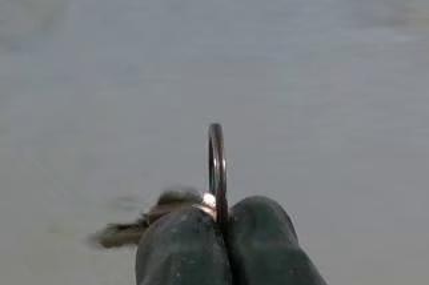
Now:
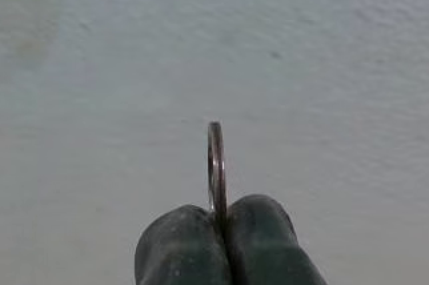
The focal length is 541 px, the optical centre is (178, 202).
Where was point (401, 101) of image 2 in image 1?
[363, 60]
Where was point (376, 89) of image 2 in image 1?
[347, 53]
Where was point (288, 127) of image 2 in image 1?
[290, 81]
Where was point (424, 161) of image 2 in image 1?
[380, 100]
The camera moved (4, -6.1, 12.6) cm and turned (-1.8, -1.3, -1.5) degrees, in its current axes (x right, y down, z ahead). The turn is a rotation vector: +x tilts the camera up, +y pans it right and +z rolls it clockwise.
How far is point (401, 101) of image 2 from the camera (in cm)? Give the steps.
Match in image 1: (363, 60)
Lens distortion: small
Corrected for the turn = (363, 60) rotated by (1.8, 1.3, 1.5) degrees = (382, 46)
Parallax in y = 46 - 101 = -55 px
Pixels from centre = 46 - 202 = -156 px
Depth = (focal length × move down - pixels from centre × move ahead) / parallax = (541 × (-6.1) - (-156) × 12.6) / (-55) = (-3300.1 - (-1965.6)) / (-55) = -1334.5 / (-55) = 24.3 cm
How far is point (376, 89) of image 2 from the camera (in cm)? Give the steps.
Match in image 1: (347, 53)
Lens distortion: small
Corrected for the turn = (347, 53) rotated by (1.8, 1.3, 1.5) degrees = (366, 38)
Parallax in y = 38 - 89 = -51 px
Pixels from centre = 38 - 202 = -164 px
Depth = (focal length × move down - pixels from centre × move ahead) / parallax = (541 × (-6.1) - (-164) × 12.6) / (-51) = (-3300.1 - (-2066.4)) / (-51) = -1233.7 / (-51) = 24.2 cm
